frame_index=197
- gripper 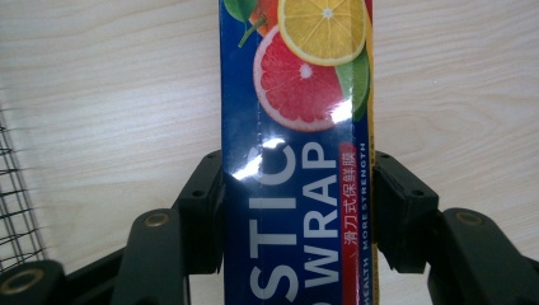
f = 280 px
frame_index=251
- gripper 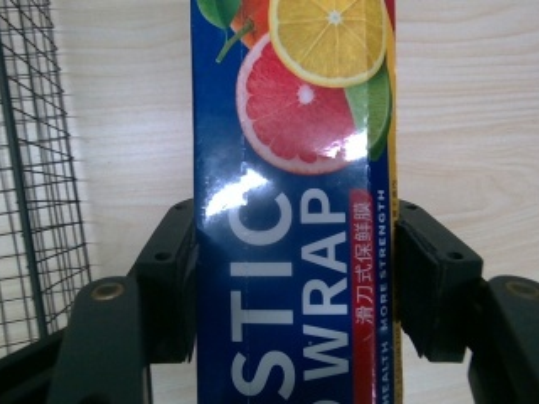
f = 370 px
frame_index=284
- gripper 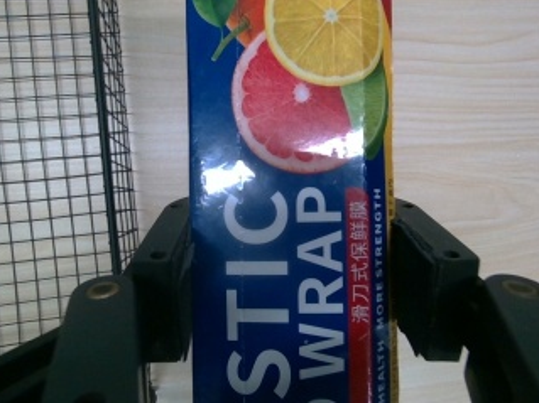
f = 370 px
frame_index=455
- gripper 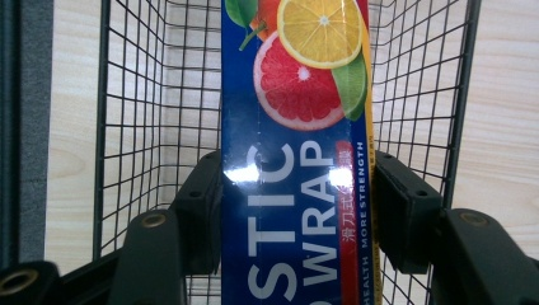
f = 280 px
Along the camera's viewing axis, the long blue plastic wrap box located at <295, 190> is 0.081 m out.
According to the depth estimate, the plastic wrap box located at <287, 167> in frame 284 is 0.083 m from the camera.
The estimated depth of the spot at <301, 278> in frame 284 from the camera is 0.082 m.
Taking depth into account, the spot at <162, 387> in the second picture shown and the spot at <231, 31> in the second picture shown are 0.223 m apart.
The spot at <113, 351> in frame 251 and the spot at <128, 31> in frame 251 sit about 0.219 m from each other.
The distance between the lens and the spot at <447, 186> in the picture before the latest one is 0.285 m.
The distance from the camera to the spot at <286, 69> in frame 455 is 0.083 m.
